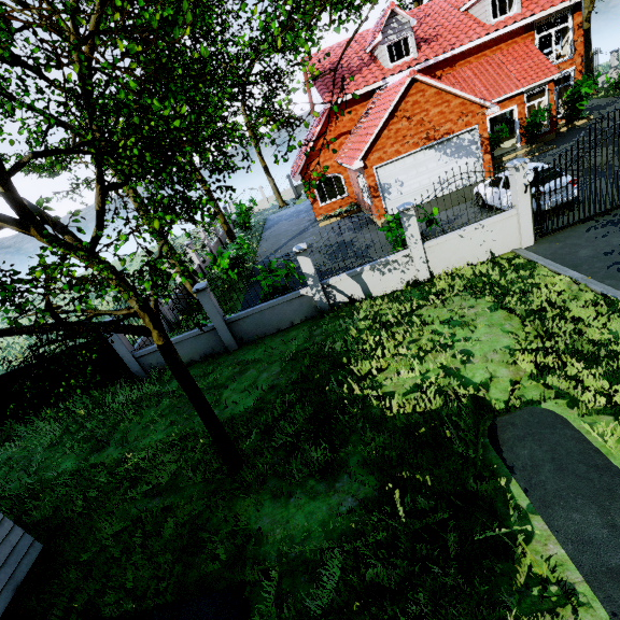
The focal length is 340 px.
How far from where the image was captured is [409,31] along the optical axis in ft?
63.2

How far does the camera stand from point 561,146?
717 inches

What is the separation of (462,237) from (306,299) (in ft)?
16.9

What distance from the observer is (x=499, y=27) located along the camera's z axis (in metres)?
19.0

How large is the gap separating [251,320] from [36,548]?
7040mm

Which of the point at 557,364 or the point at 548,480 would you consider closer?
the point at 548,480

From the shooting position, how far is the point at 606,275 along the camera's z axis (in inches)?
317

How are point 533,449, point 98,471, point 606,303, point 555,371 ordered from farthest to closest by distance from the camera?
point 98,471
point 606,303
point 555,371
point 533,449

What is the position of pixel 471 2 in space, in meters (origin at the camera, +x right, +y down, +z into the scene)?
(9.27, -17.54, 19.70)

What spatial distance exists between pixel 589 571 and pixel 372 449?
302 centimetres

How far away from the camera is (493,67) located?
19608 mm

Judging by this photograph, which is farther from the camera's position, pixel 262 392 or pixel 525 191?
pixel 525 191

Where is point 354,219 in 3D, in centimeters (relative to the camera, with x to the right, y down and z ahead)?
(275, -555, 2110)

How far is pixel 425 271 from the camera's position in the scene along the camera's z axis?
10.7 meters

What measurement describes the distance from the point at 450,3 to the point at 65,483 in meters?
30.8

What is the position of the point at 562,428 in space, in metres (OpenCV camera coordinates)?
(3.92, 1.85, 5.23)

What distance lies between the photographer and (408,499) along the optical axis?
4.92 metres

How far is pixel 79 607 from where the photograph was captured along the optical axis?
5.44 meters

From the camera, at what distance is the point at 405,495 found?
521 cm

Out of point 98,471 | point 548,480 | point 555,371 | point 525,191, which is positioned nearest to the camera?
point 548,480

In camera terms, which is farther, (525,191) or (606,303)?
(525,191)

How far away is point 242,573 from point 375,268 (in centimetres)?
823

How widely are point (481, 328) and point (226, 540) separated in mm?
6499
